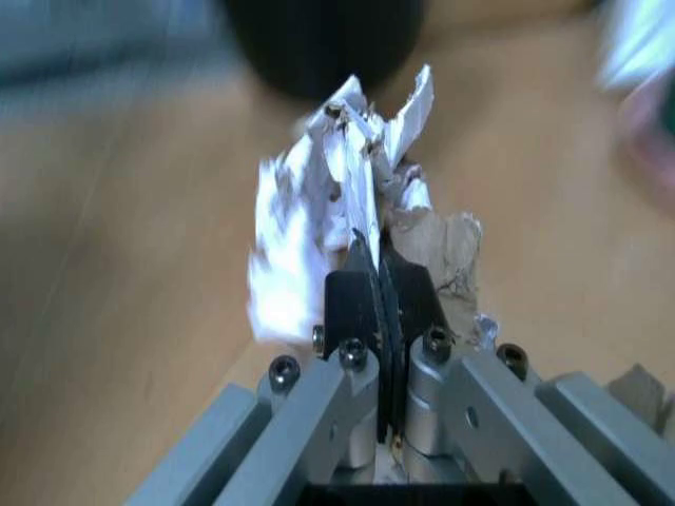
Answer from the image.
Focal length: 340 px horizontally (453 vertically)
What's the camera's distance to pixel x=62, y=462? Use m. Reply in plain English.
The depth is 0.256 m.

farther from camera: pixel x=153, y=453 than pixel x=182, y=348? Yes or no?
No.

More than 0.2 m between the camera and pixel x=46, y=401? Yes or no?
Yes.

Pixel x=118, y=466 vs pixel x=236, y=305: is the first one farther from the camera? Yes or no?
No.

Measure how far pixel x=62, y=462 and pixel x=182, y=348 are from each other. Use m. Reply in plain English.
0.102 m or so.

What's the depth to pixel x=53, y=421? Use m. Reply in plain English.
About 0.275 m.

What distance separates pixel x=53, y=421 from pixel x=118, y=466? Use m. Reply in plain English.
It comes to 0.076 m.

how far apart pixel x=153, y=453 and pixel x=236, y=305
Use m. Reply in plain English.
Straight line: 0.113 m.

